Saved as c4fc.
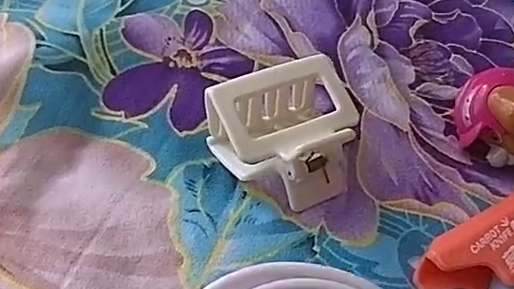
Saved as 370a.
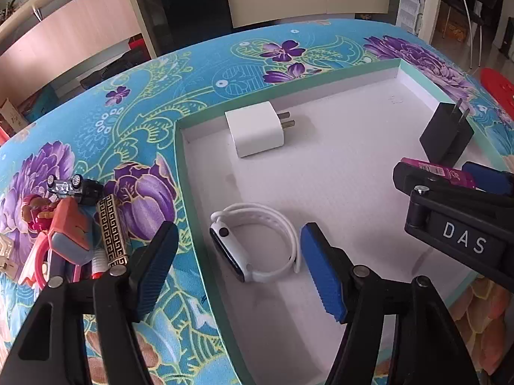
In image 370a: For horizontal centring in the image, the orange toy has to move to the right.
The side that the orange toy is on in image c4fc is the right.
